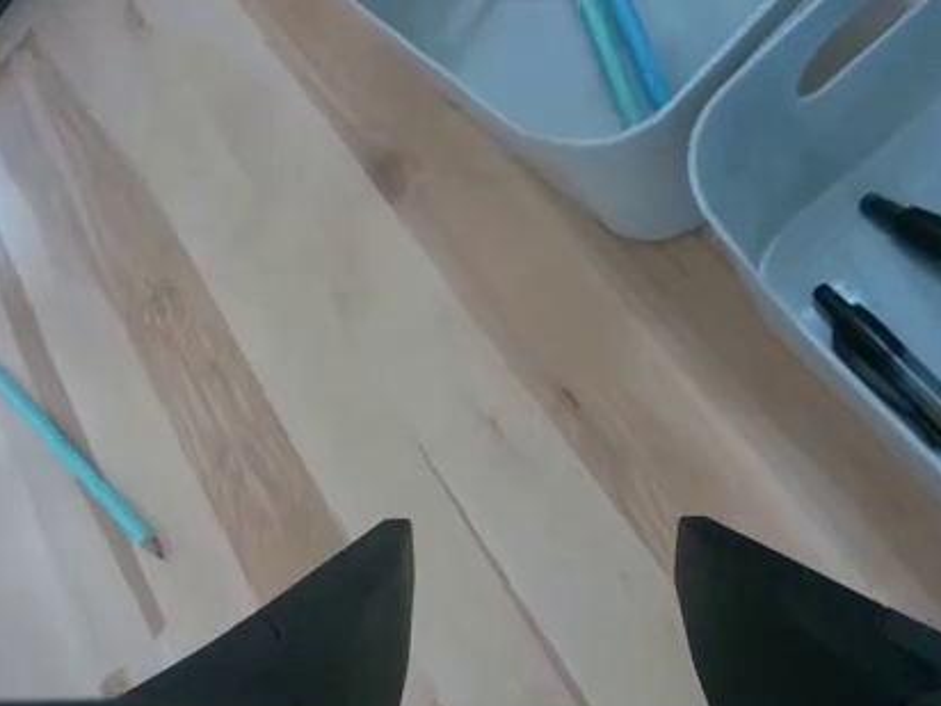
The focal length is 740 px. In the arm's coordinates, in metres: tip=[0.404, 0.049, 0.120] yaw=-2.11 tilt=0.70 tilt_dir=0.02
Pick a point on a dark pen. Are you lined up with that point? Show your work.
Dark pen: pixel (869, 346)
Where the gripper would land if lowered vertically: (680, 562)
Error right in the picture ≈ 0.056 m
Error up in the picture ≈ 0.058 m
Picture right, in the arm's axes = (cos(yaw), sin(yaw)) = (cos(-2.11), sin(-2.11)) = (-0.513, -0.858)
Picture up, in the arm's axes = (-sin(yaw), cos(yaw)) = (0.858, -0.513)
Move = error right * picture right + error up * picture up = 0.056 * (-0.513, -0.858) + 0.058 * (0.858, -0.513) = (0.021, -0.078) m
Target = tip + move = (0.404, 0.049) + (0.021, -0.078) = (0.425, -0.029) m
Length of the move = sqrt(0.021^2 + (-0.078)^2) = 0.081 m
Lined up (within 0.02 m)? 0.081 >= 0.02, so no
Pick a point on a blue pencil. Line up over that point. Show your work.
Blue pencil: pixel (649, 78)
Where the gripper would land if lowered vertically: (680, 562)
Error right in the picture ≈ -0.001 m
Error up in the picture ≈ 0.163 m
Picture right, in the arm's axes = (cos(yaw), sin(yaw)) = (cos(-2.11), sin(-2.11)) = (-0.513, -0.858)
Picture up, in the arm's axes = (-sin(yaw), cos(yaw)) = (0.858, -0.513)
Move = error right * picture right + error up * picture up = -0.001 * (-0.513, -0.858) + 0.163 * (0.858, -0.513) = (0.140, -0.083) m
Target = tip + move = (0.404, 0.049) + (0.140, -0.083) = (0.544, -0.034) m
Length of the move = sqrt(0.140^2 + (-0.083)^2) = 0.163 m
Already lined up (within 0.02 m)? 0.163 >= 0.02, so no
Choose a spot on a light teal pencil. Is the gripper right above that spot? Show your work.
Light teal pencil: pixel (113, 501)
Where the gripper would land if lowered vertically: (680, 562)
Error right in the picture ≈ -0.236 m
Error up in the picture ≈ 0.025 m
Picture right, in the arm's axes = (cos(yaw), sin(yaw)) = (cos(-2.11), sin(-2.11)) = (-0.513, -0.858)
Picture up, in the arm's axes = (-sin(yaw), cos(yaw)) = (0.858, -0.513)
Move = error right * picture right + error up * picture up = -0.236 * (-0.513, -0.858) + 0.025 * (0.858, -0.513) = (0.143, 0.190) m
Target = tip + move = (0.404, 0.049) + (0.143, 0.190) = (0.547, 0.239) m
Length of the move = sqrt(0.143^2 + 0.190^2) = 0.238 m
Lined up (within 0.02 m)? 0.238 >= 0.02, so no
